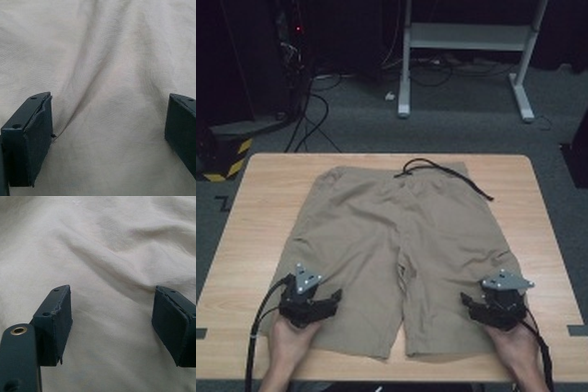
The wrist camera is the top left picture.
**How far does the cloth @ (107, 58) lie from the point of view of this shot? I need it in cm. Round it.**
The depth is 16 centimeters.

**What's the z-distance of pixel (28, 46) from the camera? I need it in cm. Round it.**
It's about 17 centimeters away.

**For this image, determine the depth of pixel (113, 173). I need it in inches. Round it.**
It's roughly 5 inches from the lens.

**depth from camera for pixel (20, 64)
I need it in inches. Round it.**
I'd estimate 6 inches.

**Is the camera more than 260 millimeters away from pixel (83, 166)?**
no

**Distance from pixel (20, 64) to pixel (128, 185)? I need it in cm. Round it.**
They're about 12 centimeters apart.

